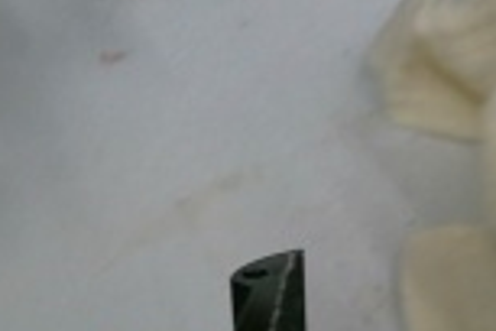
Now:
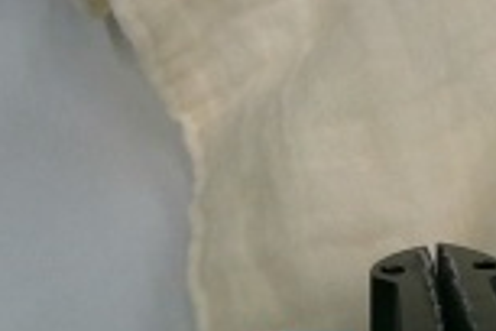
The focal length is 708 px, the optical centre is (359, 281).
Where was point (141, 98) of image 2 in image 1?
out of view
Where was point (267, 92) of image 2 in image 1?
out of view
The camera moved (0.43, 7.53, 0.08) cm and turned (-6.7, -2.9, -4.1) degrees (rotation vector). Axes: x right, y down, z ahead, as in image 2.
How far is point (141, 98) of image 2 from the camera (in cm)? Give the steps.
Match in image 1: out of view, so can't triangulate
Estimated depth ~ 17.3 cm
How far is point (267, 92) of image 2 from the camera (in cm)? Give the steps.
Match in image 1: out of view, so can't triangulate
Estimated depth ~ 15.5 cm
